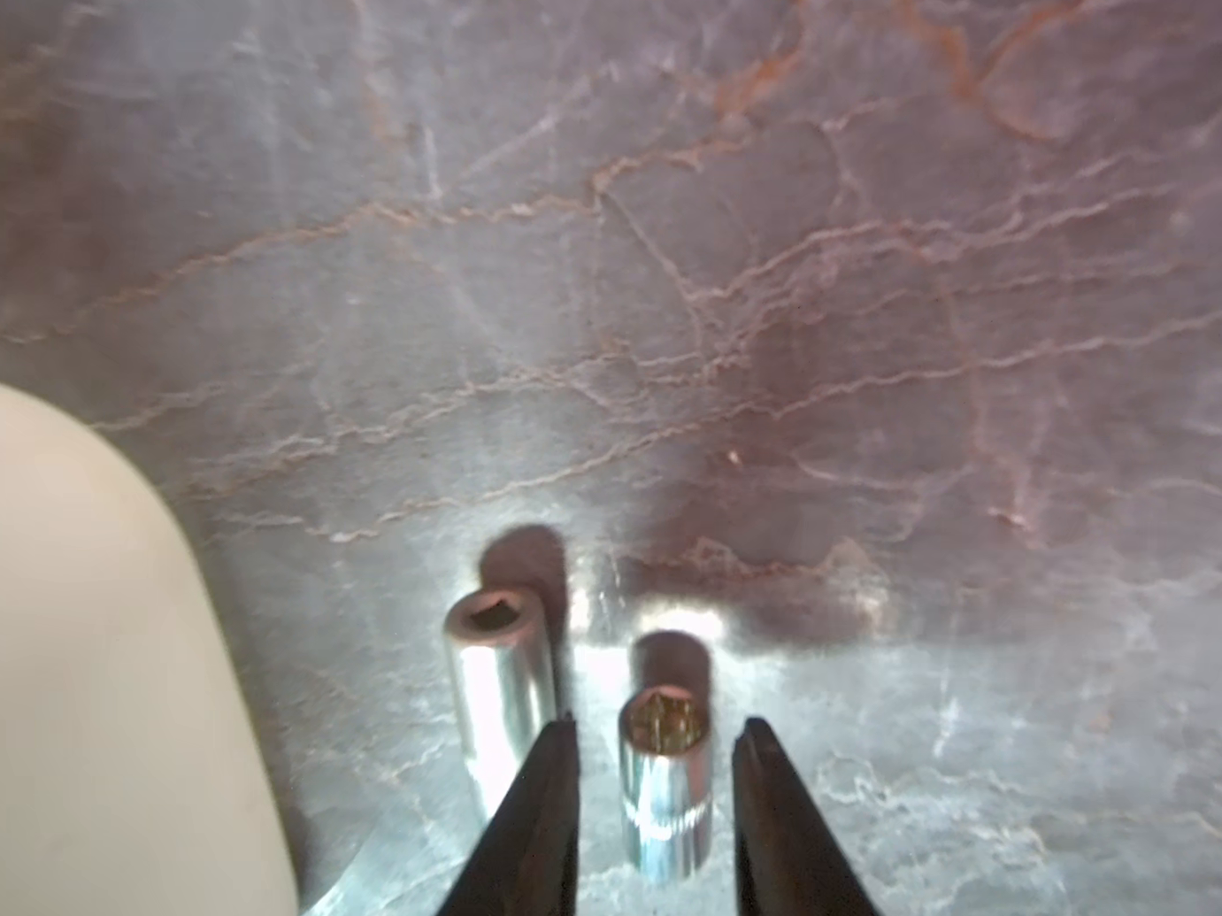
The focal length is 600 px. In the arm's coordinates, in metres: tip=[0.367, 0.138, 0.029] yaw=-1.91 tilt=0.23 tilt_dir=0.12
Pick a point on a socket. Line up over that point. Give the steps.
Socket: pixel (669, 810)
Spot straight below the gripper: (653, 738)
Error right in the picture ≈ 0.003 m
Error up in the picture ≈ -0.012 m
Picture right, in the arm's axes = (cos(yaw), sin(yaw)) = (cos(-1.91), sin(-1.91)) = (-0.333, -0.943)
Picture up, in the arm's axes = (-sin(yaw), cos(yaw)) = (0.943, -0.333)
Move = error right × picture right + error up × picture up = 0.003 × (-0.333, -0.943) + (-0.012) × (0.943, -0.333) = (-0.012, 0.001) m
Target = tip + move = (0.367, 0.138) + (-0.012, 0.001) = (0.355, 0.139) m
Distance to move = √((-0.012)² + 0.001²) = 0.012 m
Lined up before the move (within 0.02 m)? 0.012 < 0.02, so yes
